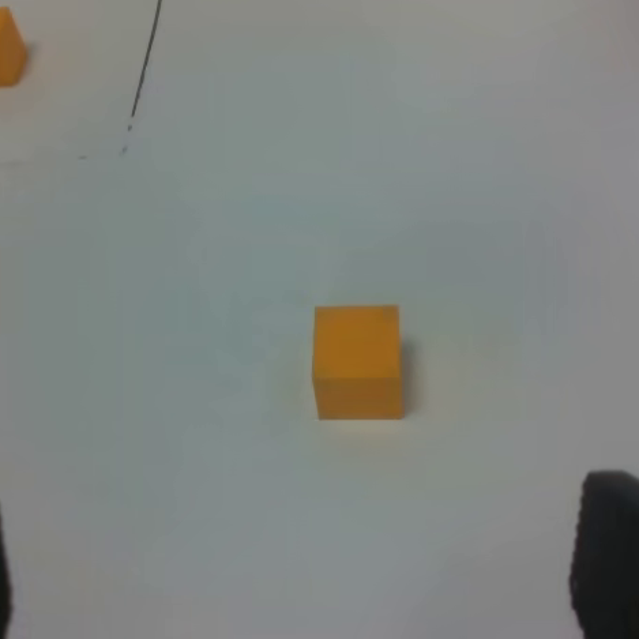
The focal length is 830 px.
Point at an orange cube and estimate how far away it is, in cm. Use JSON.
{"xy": [356, 342], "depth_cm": 38.7}
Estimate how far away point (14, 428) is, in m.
0.421
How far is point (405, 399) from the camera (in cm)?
40.5
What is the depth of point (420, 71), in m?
0.562
